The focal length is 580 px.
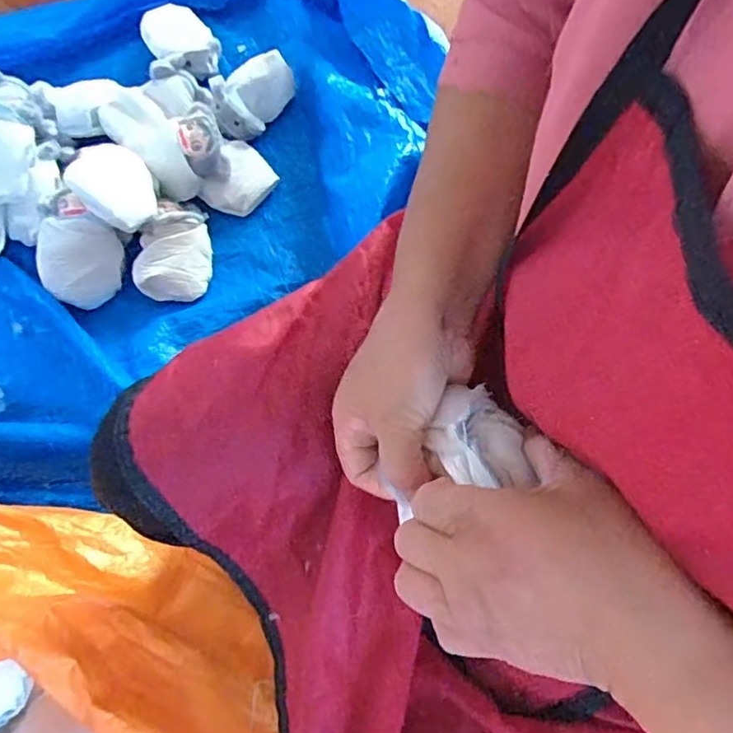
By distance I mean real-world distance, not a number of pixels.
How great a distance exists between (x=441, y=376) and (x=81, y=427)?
2.213 ft

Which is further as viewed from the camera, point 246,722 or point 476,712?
point 246,722

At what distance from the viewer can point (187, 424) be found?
0.382 m

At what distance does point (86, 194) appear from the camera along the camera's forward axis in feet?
2.653

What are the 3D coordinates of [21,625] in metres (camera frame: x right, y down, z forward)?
(-0.280, 0.210, 0.466)

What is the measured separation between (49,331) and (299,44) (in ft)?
2.028

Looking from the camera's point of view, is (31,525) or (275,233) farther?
(275,233)

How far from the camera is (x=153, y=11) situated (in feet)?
3.342

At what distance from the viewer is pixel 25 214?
0.893 metres

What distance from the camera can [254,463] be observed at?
39.3 centimetres

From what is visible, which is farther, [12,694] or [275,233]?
[275,233]

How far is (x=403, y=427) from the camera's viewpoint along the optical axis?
0.309m

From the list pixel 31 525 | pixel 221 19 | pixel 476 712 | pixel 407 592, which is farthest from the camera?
pixel 221 19

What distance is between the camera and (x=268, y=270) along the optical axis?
924 mm

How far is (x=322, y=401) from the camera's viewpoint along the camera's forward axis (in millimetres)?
400

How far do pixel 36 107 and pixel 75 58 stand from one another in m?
0.178

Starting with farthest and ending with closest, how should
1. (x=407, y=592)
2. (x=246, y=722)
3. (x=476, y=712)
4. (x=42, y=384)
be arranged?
(x=42, y=384) → (x=246, y=722) → (x=476, y=712) → (x=407, y=592)

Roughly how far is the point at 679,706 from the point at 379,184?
757 millimetres

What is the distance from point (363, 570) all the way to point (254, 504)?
89mm

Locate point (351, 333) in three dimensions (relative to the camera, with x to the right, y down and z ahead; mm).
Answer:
(-11, -24, 410)

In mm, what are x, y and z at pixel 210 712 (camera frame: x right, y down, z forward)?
(-138, 306, 512)

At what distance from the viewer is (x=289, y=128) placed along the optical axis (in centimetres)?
98.8

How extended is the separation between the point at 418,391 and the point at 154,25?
1020 mm
